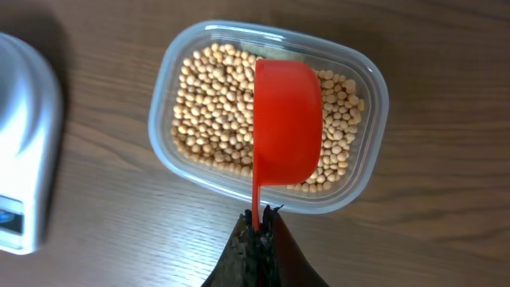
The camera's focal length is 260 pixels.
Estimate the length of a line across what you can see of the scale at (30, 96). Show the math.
Physical size: about 21.3 cm
Opposite edges: (31, 47), (31, 252)
Size in the image = 252 - 47 = 205 px
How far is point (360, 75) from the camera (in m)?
0.18
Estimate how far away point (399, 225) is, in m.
0.23
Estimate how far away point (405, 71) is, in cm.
23.2
